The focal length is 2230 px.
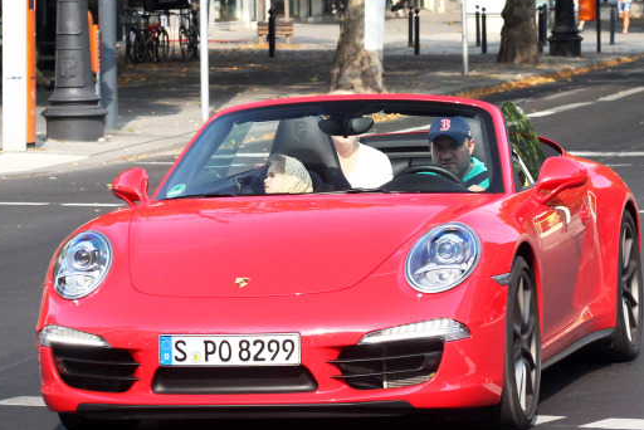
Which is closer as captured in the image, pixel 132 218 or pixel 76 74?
pixel 132 218

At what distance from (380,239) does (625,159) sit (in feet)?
45.6

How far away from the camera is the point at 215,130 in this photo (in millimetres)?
9399

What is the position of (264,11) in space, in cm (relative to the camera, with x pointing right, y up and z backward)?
(-201, 714, -7859)

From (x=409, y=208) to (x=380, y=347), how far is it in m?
0.85

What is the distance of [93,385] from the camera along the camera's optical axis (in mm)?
8075

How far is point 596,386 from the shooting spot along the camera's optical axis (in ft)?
31.6

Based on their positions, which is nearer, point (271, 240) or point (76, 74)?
point (271, 240)

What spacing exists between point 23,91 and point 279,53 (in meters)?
24.7

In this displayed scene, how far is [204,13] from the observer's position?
85.5 ft

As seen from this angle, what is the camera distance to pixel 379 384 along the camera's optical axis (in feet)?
25.9

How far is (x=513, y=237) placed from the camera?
8449mm

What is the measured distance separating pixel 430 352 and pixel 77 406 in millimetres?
1308

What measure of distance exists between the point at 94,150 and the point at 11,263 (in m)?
10.2

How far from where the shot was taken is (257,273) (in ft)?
26.4

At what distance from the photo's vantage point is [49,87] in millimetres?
34504

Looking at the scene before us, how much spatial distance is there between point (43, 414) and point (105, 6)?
59.0 feet

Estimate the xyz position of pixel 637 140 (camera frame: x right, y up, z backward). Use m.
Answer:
(3.41, 0.81, -24.22)

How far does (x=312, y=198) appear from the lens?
8822 mm

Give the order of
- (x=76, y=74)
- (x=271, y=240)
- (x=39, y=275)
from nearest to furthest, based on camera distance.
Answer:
1. (x=271, y=240)
2. (x=39, y=275)
3. (x=76, y=74)

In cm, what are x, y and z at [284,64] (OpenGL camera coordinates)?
(-71, 288, -4279)

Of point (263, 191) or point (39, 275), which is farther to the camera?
point (39, 275)

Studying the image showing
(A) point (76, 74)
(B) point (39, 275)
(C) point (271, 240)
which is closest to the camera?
(C) point (271, 240)
